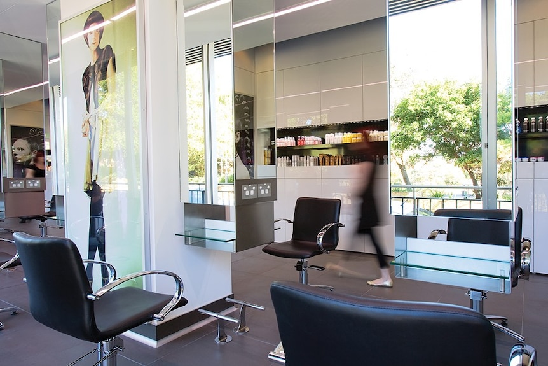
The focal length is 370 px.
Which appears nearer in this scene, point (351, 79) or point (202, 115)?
point (202, 115)

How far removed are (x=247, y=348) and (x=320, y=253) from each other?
1044 millimetres

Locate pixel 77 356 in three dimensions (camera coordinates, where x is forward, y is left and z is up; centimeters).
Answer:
(243, 130, -115)

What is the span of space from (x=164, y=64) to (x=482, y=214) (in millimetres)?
2442

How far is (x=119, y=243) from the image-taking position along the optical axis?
2748 mm

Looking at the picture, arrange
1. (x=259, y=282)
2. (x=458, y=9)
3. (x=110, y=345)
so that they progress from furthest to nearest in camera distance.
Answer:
(x=259, y=282), (x=458, y=9), (x=110, y=345)

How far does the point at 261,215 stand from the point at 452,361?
203cm

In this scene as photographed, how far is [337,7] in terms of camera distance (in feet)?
15.6

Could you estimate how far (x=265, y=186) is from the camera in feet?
9.16

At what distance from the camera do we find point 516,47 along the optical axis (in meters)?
3.98

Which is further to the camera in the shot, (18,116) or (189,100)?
(18,116)

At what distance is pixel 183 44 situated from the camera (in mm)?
2723

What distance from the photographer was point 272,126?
2816 mm

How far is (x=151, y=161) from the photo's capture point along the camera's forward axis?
2561 millimetres

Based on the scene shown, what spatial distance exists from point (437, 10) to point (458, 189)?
1301mm

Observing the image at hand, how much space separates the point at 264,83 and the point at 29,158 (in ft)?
13.7

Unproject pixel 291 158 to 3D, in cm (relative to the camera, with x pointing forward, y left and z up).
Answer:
(630, -30, 43)

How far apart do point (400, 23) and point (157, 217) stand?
215cm

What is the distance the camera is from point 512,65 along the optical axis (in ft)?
7.04

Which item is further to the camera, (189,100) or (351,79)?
(351,79)

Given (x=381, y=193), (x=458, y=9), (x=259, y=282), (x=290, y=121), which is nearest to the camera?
(x=458, y=9)

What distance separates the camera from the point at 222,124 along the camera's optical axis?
2680 millimetres

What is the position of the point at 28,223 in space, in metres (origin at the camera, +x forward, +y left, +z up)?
(8.11, 5.41, -0.90)
